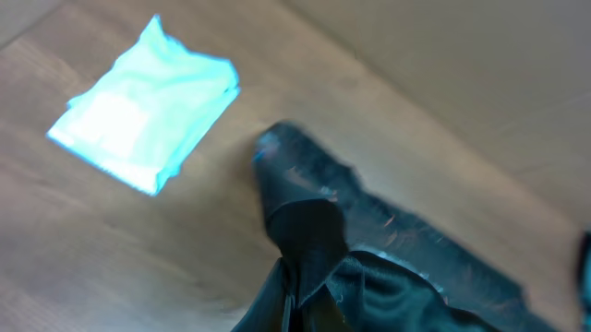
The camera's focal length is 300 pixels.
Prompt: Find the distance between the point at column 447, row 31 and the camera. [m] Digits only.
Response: 0.507

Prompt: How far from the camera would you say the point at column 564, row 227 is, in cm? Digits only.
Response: 70.3

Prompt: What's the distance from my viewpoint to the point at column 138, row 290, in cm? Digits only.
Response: 42.7

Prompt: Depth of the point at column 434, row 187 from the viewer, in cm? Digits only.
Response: 62.5

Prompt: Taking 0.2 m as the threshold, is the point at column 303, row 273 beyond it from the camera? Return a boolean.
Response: false

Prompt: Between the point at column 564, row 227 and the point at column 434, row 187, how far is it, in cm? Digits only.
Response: 36.9

